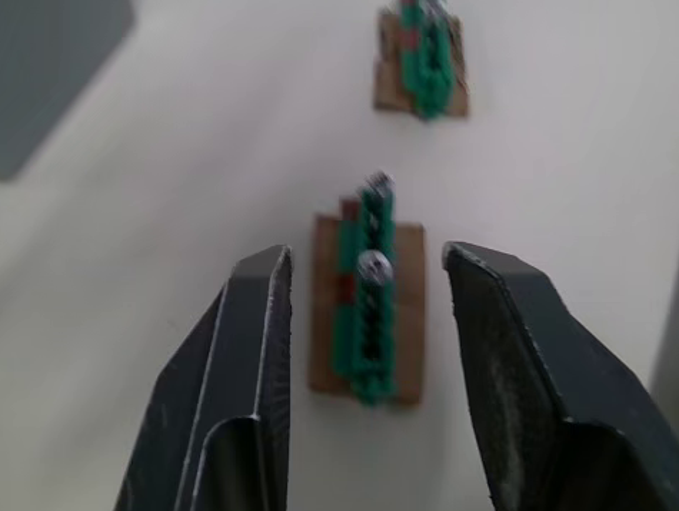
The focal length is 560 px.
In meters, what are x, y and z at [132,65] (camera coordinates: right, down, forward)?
(-0.060, -0.055, 0.158)

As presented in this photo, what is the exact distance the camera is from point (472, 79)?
16.2 centimetres

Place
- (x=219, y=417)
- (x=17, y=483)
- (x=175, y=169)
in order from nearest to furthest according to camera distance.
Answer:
1. (x=219, y=417)
2. (x=17, y=483)
3. (x=175, y=169)

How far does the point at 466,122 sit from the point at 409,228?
0.04m

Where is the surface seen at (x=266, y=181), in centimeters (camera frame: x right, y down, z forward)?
(-1.9, -1.9, 14.3)

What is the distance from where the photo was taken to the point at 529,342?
0.224 ft

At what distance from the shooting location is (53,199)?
137 mm

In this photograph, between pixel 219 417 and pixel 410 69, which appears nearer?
pixel 219 417

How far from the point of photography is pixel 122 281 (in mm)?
128

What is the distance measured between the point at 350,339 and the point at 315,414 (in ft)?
0.06

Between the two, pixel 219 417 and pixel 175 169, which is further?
pixel 175 169

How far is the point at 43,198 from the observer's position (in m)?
0.14

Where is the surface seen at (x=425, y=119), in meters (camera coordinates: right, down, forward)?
(0.024, -0.037, 0.155)

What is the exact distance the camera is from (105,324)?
123mm

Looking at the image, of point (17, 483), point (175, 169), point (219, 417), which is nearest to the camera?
point (219, 417)

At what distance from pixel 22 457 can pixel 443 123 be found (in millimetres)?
128

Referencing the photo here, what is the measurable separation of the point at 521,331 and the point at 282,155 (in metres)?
0.09

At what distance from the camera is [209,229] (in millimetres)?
135

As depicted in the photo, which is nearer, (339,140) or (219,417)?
(219,417)

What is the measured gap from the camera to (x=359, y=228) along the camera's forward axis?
125 millimetres

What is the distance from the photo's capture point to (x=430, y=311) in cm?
12.7

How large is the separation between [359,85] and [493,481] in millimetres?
115

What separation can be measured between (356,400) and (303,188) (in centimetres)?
5.5
